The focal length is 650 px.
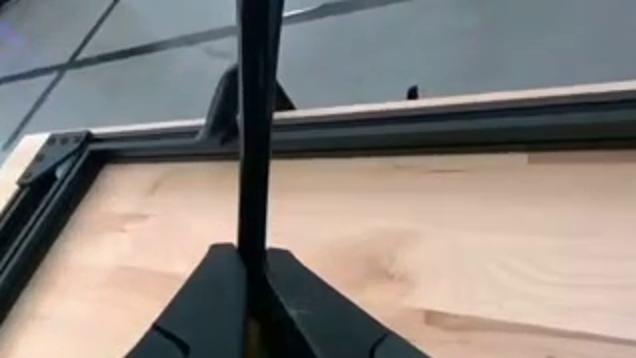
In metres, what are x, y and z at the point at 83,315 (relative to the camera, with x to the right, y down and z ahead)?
(-0.160, 0.093, 0.425)

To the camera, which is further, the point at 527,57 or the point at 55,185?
the point at 527,57

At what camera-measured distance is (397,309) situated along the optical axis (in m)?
0.326

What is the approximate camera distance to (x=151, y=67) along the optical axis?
2658 millimetres

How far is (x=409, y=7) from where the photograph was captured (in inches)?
84.67

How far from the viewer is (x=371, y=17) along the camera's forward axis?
222.3 cm

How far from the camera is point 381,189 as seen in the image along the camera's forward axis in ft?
1.253

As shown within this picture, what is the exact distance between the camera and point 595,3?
1.779 meters

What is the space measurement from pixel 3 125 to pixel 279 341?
3.271m

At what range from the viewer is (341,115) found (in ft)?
1.370

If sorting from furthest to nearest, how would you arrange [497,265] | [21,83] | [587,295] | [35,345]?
[21,83] → [35,345] → [497,265] → [587,295]

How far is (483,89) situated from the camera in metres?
1.747

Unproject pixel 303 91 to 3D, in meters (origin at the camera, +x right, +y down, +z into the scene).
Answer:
(-0.055, -0.281, 2.109)

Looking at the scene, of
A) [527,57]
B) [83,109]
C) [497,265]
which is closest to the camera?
[497,265]

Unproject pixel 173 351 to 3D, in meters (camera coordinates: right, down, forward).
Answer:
(-0.015, 0.018, 0.068)

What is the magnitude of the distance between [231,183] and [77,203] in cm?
16.0

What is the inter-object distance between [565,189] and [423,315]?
0.088 m

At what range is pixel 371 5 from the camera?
2.271 meters

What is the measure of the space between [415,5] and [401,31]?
12.1 cm

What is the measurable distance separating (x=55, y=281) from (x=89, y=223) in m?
0.054

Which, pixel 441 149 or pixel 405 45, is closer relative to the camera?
pixel 441 149

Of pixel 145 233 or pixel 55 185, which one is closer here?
pixel 145 233

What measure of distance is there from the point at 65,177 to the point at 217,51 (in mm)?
2000
